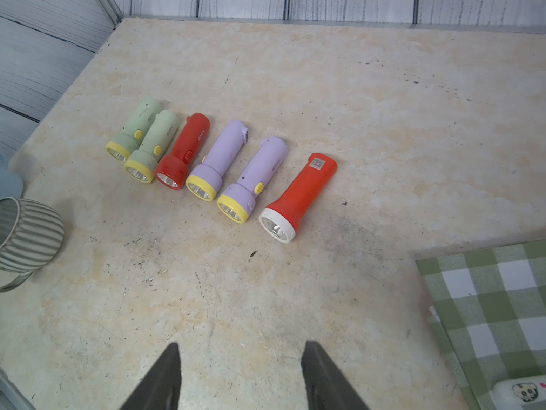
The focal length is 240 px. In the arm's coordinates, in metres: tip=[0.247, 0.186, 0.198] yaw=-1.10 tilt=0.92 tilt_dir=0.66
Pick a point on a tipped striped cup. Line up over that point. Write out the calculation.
Tipped striped cup: pixel (18, 237)
Spot straight below the gripper: (285, 338)
Error right in the image ~ -0.345 m
Error up in the image ~ 0.111 m
Image right, in the arm's axes = (cos(yaw), sin(yaw)) = (cos(-1.10), sin(-1.10)) = (0.454, -0.891)
Image up, in the arm's axes = (-sin(yaw), cos(yaw)) = (0.891, 0.454)
Move = error right * image right + error up * image up = -0.345 * (0.454, -0.891) + 0.111 * (0.891, 0.454) = (-0.058, 0.358) m
Target = tip + move = (0.247, 0.186) + (-0.058, 0.358) = (0.189, 0.544) m
Length of the move = sqrt((-0.058)**2 + 0.358**2) = 0.363 m
Lined up before the move (within 0.02 m)? 0.363 >= 0.02, so no
